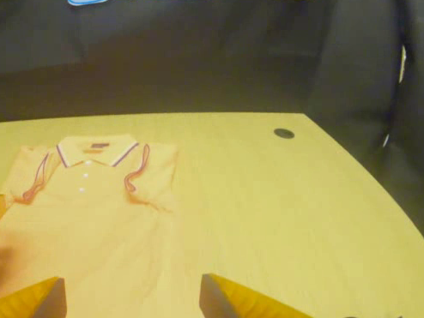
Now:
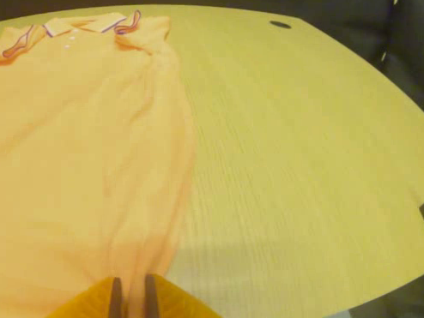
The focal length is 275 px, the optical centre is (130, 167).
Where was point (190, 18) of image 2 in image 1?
[197, 136]
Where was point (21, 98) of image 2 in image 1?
[45, 255]
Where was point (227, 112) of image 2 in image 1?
hidden
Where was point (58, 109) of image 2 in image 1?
[78, 274]
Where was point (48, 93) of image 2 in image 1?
[67, 252]
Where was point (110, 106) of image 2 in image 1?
[120, 275]
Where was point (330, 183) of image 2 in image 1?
out of view
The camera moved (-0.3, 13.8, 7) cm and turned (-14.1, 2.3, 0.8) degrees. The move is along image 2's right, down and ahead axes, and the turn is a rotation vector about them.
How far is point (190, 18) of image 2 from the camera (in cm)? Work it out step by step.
Match in image 1: (197, 136)
Lens distortion: too large to triangulate
Estimated depth ≈ 50.0 cm
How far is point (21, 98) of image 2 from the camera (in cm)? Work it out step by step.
Match in image 1: (45, 255)
Lens distortion: too large to triangulate
Estimated depth ≈ 28.7 cm
